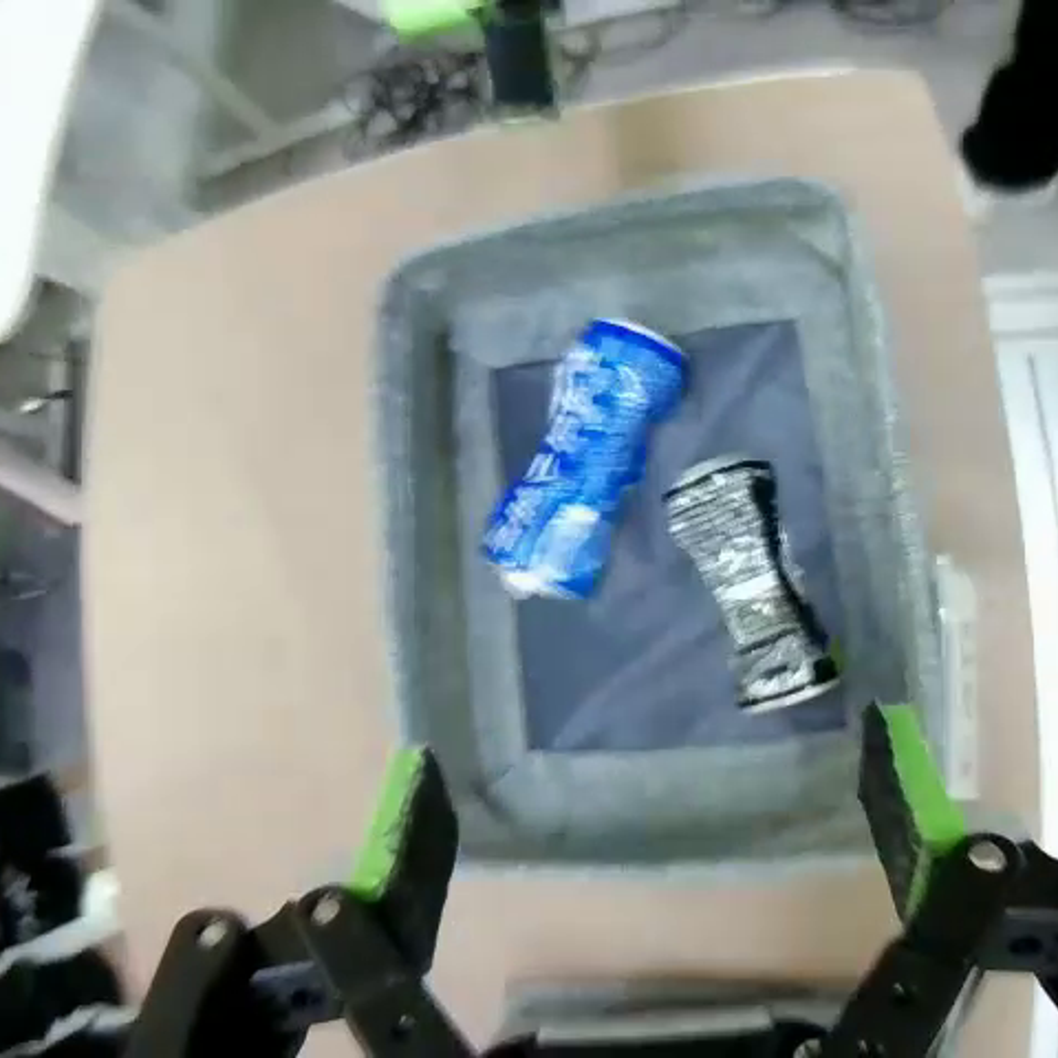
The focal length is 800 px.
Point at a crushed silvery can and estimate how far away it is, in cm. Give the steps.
Pixel: (750, 585)
Endpoints: (708, 462), (790, 707)
Size in pixels = √((790 − 708)² + (707 − 462)²) = 258 px
Actual size ≈ 11.0 cm
Depth = focal length × actual size ÷ size in pixels = 800 × 11.0 ÷ 258 = 34.1 cm
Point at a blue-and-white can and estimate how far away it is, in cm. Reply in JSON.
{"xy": [578, 459], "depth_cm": 35.8}
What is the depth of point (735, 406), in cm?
38.8
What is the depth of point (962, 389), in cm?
37.0
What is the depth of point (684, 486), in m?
0.348
